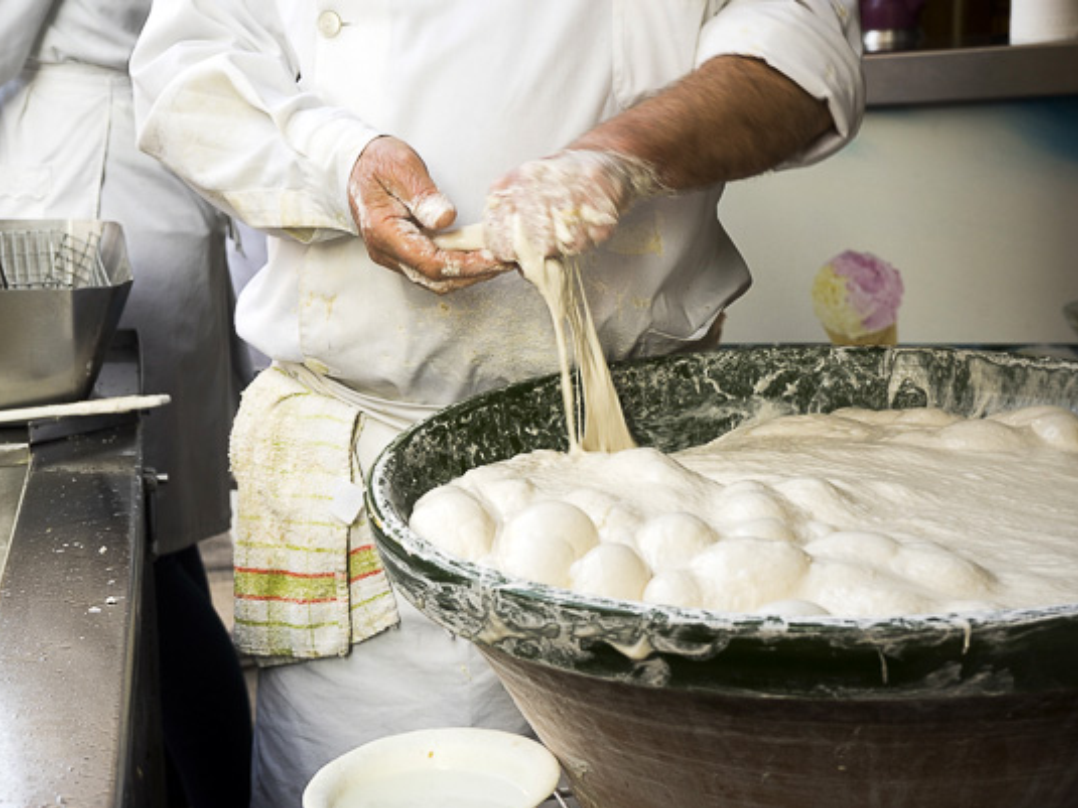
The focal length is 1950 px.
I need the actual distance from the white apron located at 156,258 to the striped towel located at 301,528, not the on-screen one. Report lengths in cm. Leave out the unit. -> 83
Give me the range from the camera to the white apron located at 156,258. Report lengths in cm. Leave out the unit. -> 240
